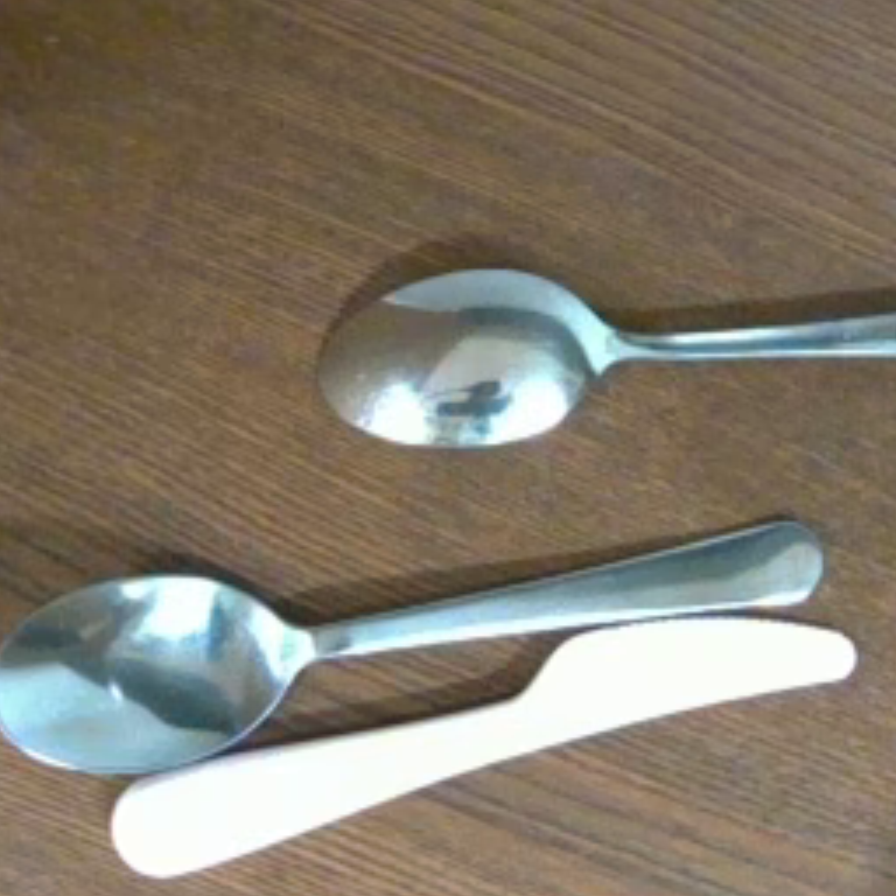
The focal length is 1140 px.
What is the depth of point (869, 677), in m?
0.273
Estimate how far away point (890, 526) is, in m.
0.278
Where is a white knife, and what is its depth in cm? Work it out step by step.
Location: (211, 810)
Opposite edges: (115, 834), (809, 627)
Apparent size = √((809 - 115)² + (834 - 627)²) = 724 px
Real size ≈ 16.7 cm
Depth = focal length · real size / apparent size = 1140 · 16.7 / 724 = 26.3 cm
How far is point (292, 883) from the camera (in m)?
0.255
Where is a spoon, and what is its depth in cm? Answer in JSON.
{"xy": [460, 365], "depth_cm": 26.5}
